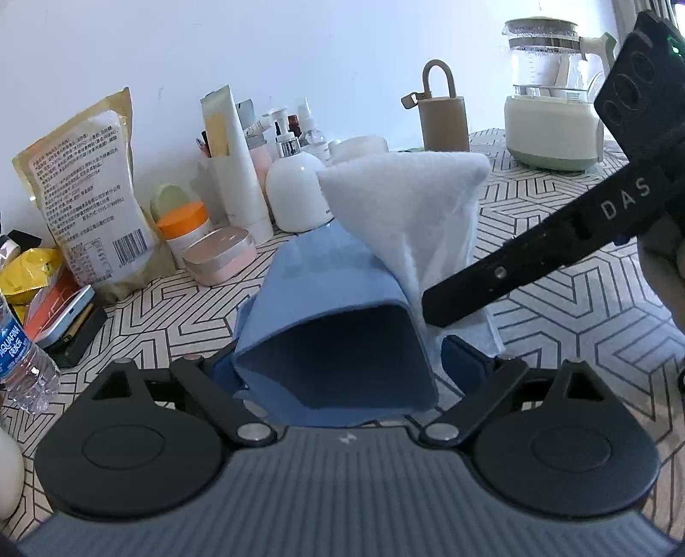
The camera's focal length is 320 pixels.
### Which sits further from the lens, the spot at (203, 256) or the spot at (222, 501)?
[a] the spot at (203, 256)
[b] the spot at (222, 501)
[a] the spot at (203, 256)

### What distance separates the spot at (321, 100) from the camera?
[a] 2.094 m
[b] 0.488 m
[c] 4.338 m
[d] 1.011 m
[b] 0.488 m

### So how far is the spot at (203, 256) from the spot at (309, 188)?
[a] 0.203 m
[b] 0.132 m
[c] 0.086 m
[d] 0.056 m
[b] 0.132 m

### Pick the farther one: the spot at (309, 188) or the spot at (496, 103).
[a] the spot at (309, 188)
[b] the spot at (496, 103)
[b] the spot at (496, 103)

